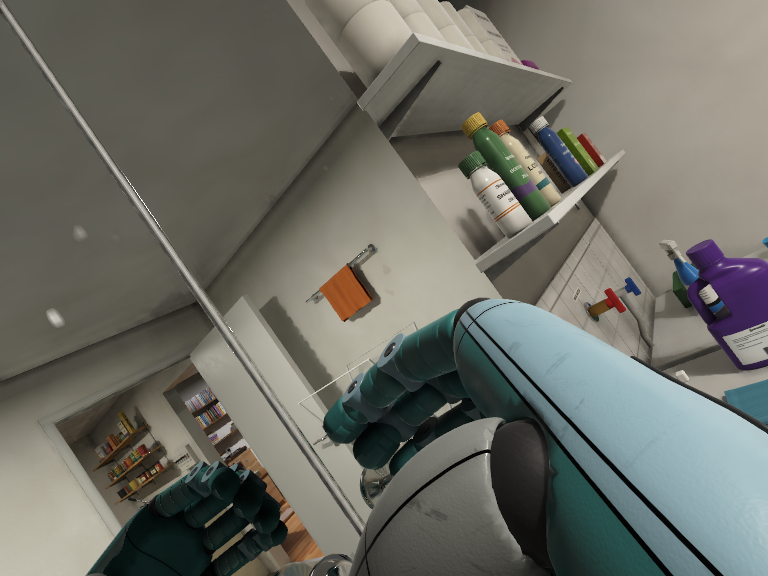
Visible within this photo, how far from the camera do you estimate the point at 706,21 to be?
56.61 inches

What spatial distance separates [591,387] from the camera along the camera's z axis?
0.08 meters

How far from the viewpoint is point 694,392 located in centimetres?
8.1

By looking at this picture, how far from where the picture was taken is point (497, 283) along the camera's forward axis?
92.8 cm

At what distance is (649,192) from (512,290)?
1.08 meters

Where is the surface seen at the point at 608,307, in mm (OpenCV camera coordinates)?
(579, 50, 1140)

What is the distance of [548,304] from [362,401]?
914mm

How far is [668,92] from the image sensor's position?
5.074ft

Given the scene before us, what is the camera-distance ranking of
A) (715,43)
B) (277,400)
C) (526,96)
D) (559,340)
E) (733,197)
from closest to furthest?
(559,340) → (277,400) → (526,96) → (715,43) → (733,197)

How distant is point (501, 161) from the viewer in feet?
2.34

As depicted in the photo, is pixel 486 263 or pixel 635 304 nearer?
pixel 486 263

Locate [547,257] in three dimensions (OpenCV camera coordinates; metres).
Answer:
(0.445, -0.083, 1.205)

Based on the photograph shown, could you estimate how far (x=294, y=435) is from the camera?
278 mm

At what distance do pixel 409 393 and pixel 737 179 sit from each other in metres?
1.84

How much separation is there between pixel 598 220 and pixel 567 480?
194.0cm

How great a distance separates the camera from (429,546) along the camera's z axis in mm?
82

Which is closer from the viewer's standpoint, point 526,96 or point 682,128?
point 526,96

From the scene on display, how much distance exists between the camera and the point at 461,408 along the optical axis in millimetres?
206

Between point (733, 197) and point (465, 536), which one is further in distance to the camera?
point (733, 197)

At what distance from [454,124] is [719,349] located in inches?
35.46

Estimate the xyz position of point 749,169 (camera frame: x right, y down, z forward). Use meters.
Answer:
(1.241, -0.402, 1.502)

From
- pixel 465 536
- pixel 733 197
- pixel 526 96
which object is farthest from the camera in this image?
pixel 733 197

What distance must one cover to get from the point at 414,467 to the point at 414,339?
83 mm
